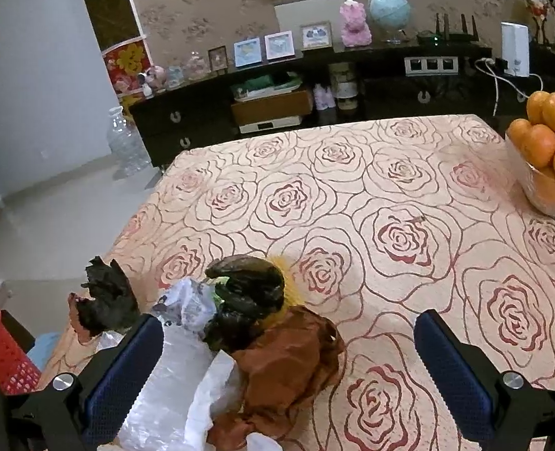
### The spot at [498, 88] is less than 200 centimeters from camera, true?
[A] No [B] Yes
[B] Yes

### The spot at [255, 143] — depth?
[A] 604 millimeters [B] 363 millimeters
[A] 604 millimeters

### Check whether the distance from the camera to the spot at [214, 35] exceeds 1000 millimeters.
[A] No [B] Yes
[B] Yes

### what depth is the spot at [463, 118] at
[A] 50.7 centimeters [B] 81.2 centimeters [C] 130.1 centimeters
[A] 50.7 centimeters

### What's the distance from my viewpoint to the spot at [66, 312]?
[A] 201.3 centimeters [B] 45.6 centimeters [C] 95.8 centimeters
[C] 95.8 centimeters

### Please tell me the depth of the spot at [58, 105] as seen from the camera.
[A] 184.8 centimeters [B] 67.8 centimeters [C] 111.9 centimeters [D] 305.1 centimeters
[A] 184.8 centimeters

